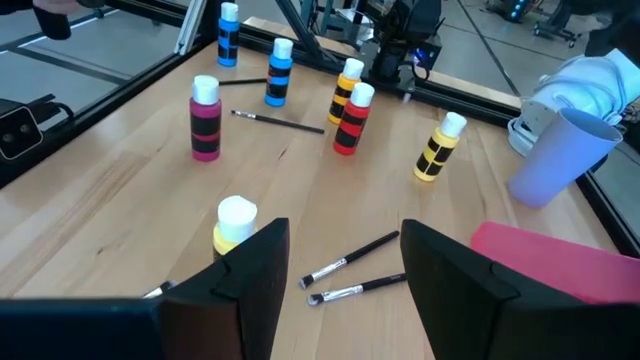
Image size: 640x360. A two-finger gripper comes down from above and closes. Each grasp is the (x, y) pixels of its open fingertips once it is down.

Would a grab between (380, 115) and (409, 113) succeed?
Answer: No

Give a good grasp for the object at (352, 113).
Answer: [[338, 102], [376, 115]]

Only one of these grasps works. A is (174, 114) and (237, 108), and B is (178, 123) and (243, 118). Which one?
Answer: A

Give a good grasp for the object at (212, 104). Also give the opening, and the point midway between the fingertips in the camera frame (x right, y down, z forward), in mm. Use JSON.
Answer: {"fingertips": [[179, 106], [230, 109]], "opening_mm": 54, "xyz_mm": [-125, -77, 360]}

